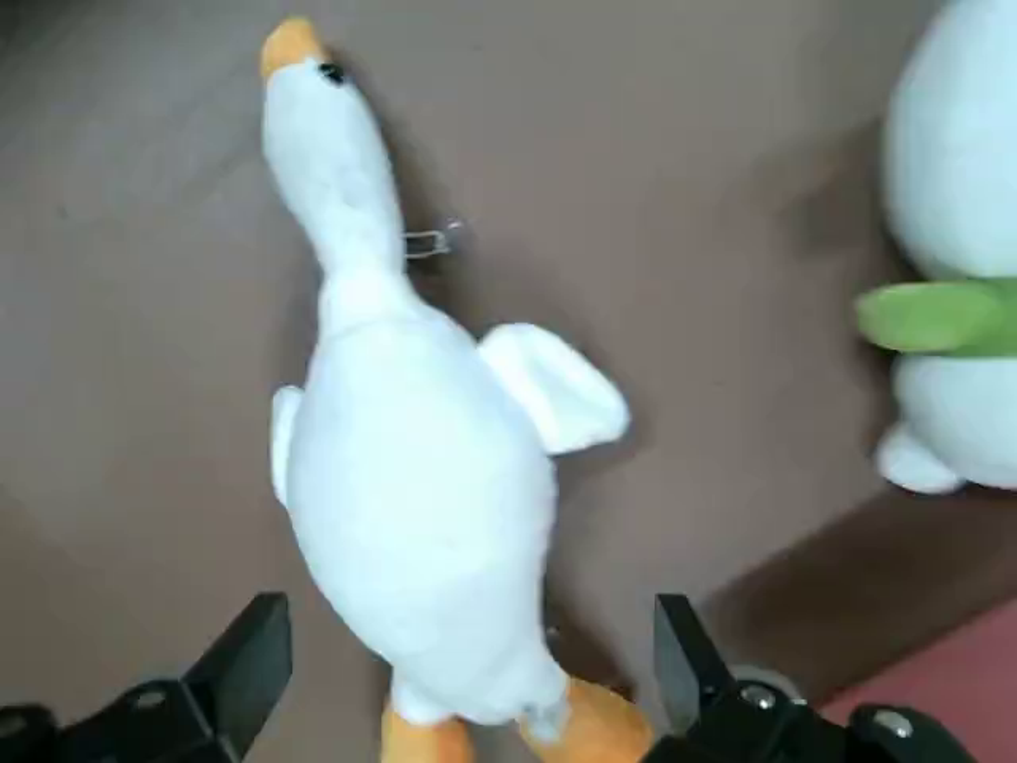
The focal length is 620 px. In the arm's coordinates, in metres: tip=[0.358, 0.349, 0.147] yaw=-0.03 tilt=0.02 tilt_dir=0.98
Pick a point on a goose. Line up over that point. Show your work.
Goose: at (415, 511)
Going straight down, the gripper lands at: (486, 517)
Offset right in the image ≈ -0.024 m
Offset up in the image ≈ 0.004 m
Image right, in the arm's axes = (cos(yaw), sin(yaw)) = (cos(-0.03), sin(-0.03)) = (1.000, -0.030)
Image up, in the arm's axes = (-sin(yaw), cos(yaw)) = (0.030, 1.000)
Move = offset right × image right + offset up × image up = -0.024 × (1.000, -0.030) + 0.004 × (0.030, 1.000) = (-0.024, 0.005) m
New position = tip + move = (0.358, 0.349) + (-0.024, 0.005) = (0.334, 0.354) m
Distance to move = √((-0.024)² + 0.005²) = 0.025 m
Already lined up (within 0.02 m)? 0.025 ≥ 0.02, so no
